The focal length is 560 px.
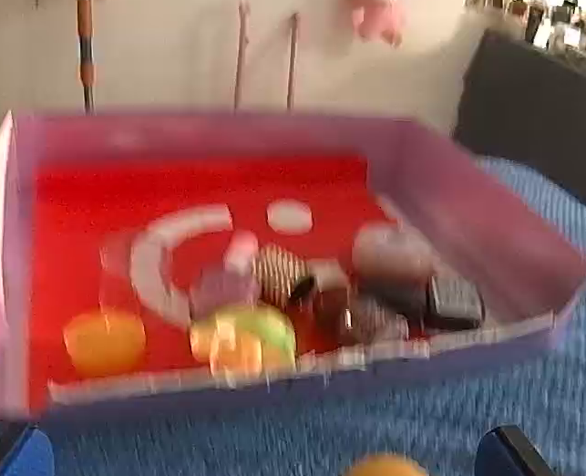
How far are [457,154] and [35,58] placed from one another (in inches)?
48.94

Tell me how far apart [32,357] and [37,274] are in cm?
7.3

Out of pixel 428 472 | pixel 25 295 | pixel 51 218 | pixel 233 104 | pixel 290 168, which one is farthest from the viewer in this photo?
pixel 233 104

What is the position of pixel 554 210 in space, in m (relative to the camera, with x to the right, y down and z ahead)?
(0.262, -0.031, 0.521)

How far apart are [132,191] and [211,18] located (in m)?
1.13

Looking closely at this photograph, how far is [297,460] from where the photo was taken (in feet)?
0.74

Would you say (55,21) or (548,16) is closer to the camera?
(55,21)

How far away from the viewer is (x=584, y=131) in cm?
128.6

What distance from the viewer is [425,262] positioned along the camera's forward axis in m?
0.34

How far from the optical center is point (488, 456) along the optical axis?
10.3 centimetres

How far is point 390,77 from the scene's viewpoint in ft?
5.33

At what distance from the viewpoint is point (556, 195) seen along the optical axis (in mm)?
559

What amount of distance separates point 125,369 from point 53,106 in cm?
131.8

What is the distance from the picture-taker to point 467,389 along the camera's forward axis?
0.28 meters

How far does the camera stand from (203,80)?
1459 mm

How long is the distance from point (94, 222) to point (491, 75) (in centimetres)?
152.8

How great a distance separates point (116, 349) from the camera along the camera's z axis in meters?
0.24

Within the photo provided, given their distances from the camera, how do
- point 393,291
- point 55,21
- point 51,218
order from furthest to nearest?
point 55,21, point 51,218, point 393,291

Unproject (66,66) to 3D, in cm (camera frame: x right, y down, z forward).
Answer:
(-57.4, -45.1, 132.1)

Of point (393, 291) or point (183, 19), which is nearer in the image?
point (393, 291)

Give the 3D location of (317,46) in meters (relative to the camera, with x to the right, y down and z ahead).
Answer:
(0.072, -0.533, 1.510)

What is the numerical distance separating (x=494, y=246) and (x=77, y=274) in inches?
10.58
